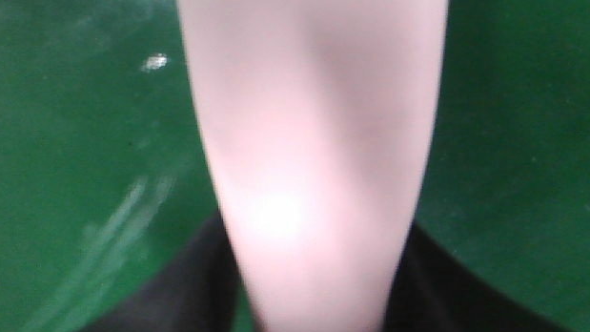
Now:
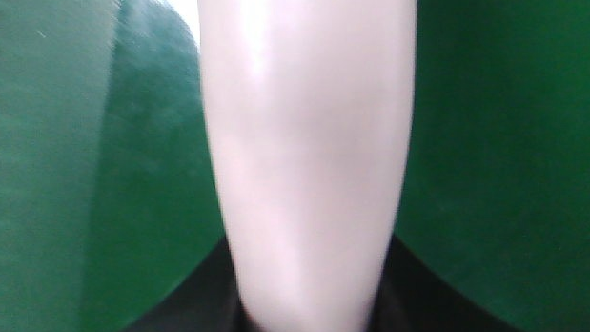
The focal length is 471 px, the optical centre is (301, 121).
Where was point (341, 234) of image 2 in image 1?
moved
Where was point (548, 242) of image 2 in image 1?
out of view
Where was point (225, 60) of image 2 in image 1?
moved
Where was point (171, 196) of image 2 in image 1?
[109, 170]
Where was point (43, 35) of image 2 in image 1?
out of view
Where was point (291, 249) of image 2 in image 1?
moved
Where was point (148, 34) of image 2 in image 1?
out of view
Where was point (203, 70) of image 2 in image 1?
moved
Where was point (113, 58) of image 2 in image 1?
out of view
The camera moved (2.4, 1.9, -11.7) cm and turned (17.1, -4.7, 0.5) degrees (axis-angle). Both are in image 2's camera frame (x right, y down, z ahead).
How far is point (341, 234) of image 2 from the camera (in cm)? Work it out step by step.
Match in image 1: it moved, so can't triangulate
Estimated depth: about 8.0 cm
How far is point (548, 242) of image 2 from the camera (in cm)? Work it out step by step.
Match in image 1: out of view, so can't triangulate
Estimated depth: about 23.7 cm
